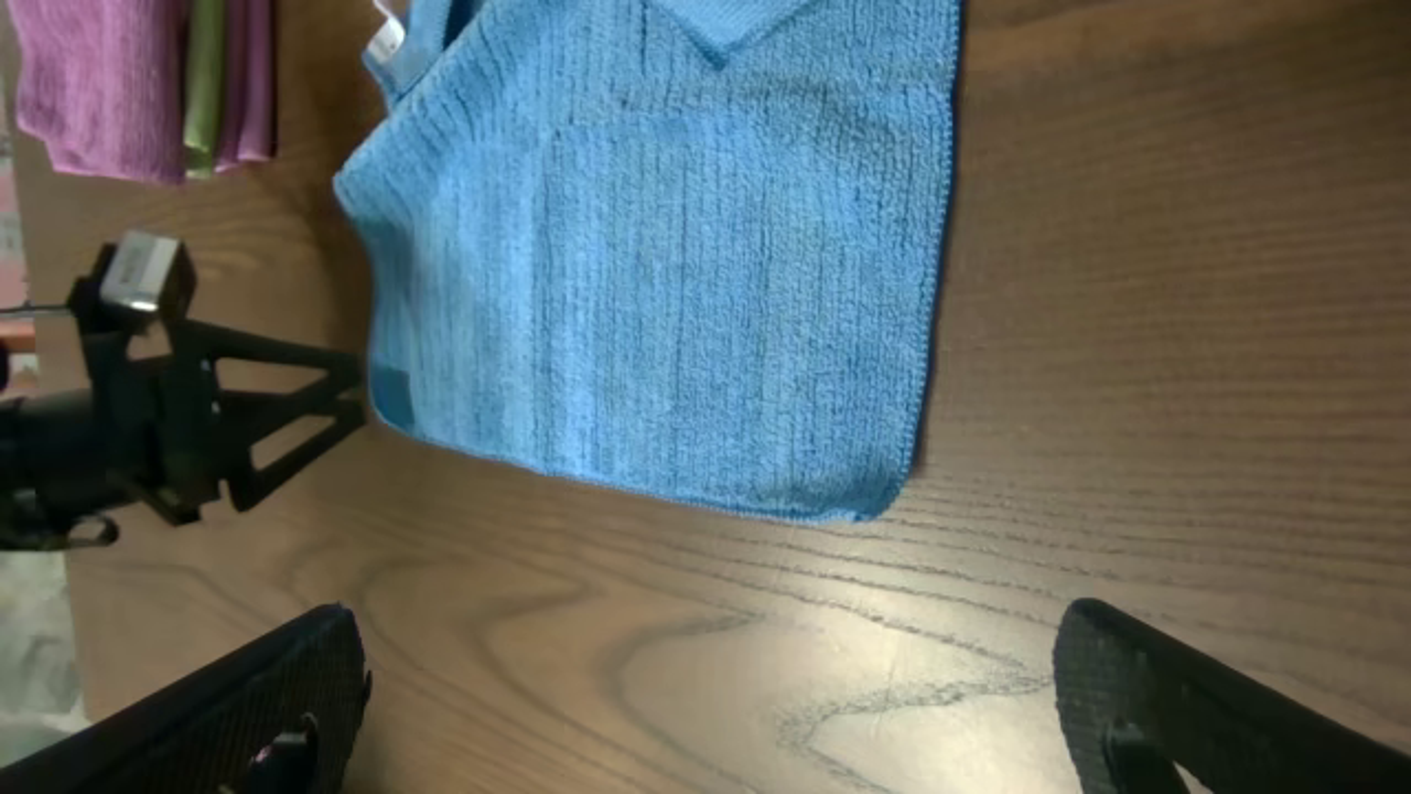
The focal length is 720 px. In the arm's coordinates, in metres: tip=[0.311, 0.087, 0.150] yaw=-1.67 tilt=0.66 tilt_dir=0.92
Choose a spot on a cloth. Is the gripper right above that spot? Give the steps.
Cloth: at (644, 184)
Where the gripper would land: (978, 461)
Gap right in the picture ≈ -0.131 m
Gap up in the picture ≈ 0.098 m
Picture right, in the arm's axes = (cos(yaw), sin(yaw)) = (cos(-1.67), sin(-1.67)) = (-0.099, -0.995)
Picture up, in the arm's axes = (-sin(yaw), cos(yaw)) = (0.995, -0.099)
Move = gap right × picture right + gap up × picture up = -0.131 × (-0.099, -0.995) + 0.098 × (0.995, -0.099) = (0.110, 0.121) m
New position = tip + move = (0.311, 0.087) + (0.110, 0.121) = (0.421, 0.208) m
Distance to move = √(0.110² + 0.121²) = 0.164 m
Lined up (within 0.02 m)? 0.164 ≥ 0.02, so no
